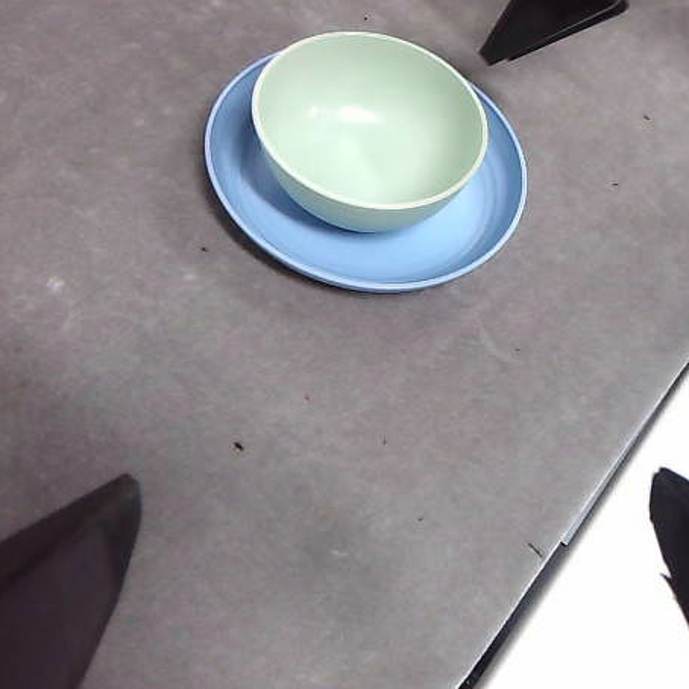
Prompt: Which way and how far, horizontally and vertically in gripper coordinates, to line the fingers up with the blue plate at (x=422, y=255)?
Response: right by 1.4 centimetres, then down by 3.5 centimetres

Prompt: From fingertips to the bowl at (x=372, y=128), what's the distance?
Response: 37.7 centimetres

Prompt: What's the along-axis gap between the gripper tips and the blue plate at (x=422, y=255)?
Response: 30.1 centimetres

